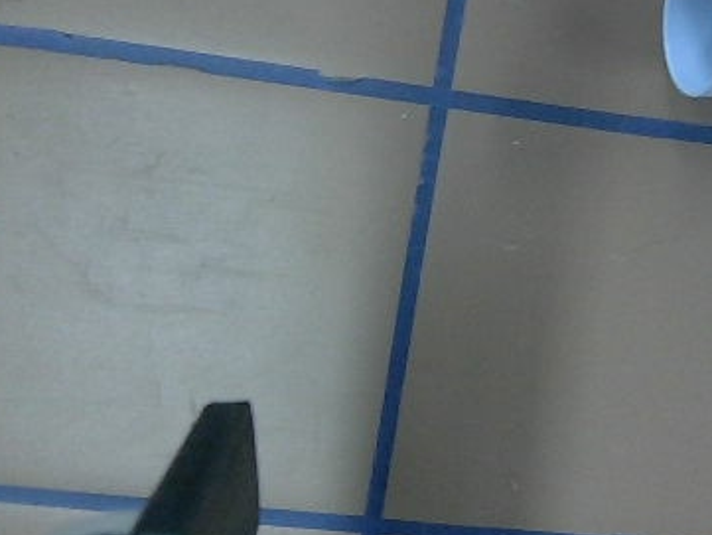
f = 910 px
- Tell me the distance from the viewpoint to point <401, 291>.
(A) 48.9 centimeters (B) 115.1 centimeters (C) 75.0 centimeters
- A
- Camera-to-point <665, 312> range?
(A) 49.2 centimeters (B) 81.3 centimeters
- A
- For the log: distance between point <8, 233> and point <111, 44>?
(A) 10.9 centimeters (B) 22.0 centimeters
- A
